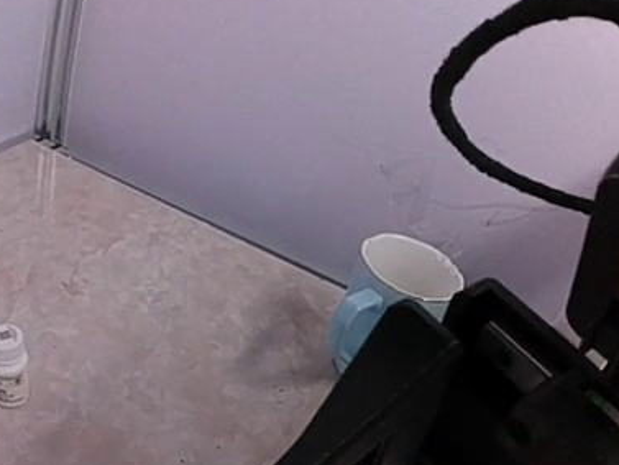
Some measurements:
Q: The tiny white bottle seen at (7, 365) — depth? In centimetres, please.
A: 33.5 cm
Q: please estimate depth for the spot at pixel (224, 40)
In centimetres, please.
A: 61.8 cm
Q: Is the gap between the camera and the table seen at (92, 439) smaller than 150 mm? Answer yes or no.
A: no
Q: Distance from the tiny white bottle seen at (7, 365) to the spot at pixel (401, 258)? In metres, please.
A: 0.293 m
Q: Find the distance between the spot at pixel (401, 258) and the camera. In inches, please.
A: 17.3 in
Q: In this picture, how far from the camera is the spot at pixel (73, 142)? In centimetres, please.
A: 75.6 cm
